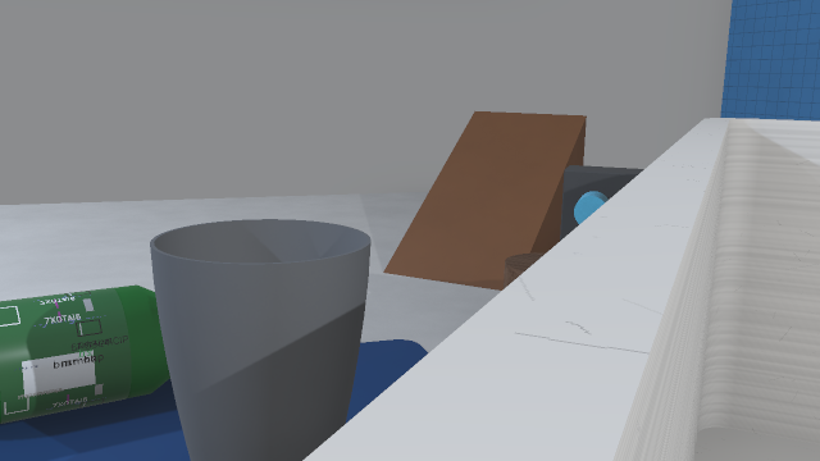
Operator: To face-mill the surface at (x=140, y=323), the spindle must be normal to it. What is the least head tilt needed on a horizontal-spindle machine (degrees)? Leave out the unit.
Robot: 35
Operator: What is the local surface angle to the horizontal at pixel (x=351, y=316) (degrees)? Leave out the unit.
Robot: 84
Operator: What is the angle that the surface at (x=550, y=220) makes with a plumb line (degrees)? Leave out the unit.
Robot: 2
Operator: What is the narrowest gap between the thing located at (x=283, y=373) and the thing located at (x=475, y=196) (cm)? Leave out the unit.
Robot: 26.9
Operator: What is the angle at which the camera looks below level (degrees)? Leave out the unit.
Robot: 11
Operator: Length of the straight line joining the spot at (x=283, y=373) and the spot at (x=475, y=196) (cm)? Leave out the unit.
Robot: 40.5
